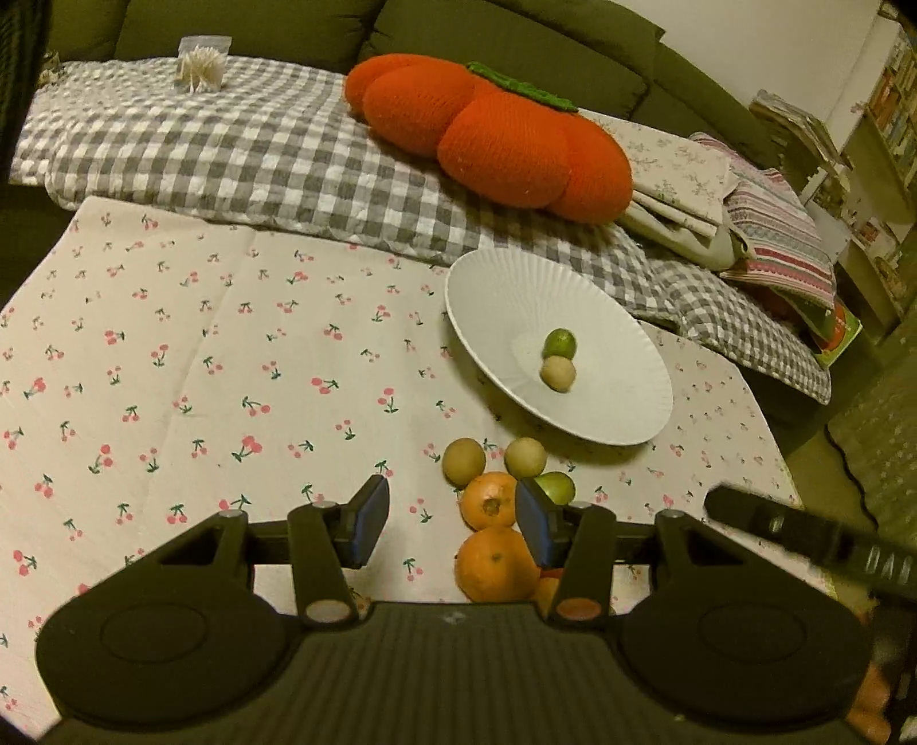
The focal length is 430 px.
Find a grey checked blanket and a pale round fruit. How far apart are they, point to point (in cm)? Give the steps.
Grey checked blanket: pixel (272, 151), depth ≈ 31.5 cm
Pale round fruit: pixel (523, 459), depth ≈ 25.4 cm
Offset across the image ≈ 32.5 cm
Depth offset = 31.5 - 25.4 = 6.1 cm
Straight-line distance = √(offset across the image² + depth offset²) = √(32.5² + 6.1²) = 33.1 cm
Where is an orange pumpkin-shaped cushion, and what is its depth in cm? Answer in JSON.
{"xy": [517, 151], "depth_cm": 33.5}
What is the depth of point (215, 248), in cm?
29.5
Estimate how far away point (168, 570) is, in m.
0.06
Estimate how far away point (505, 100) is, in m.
0.35
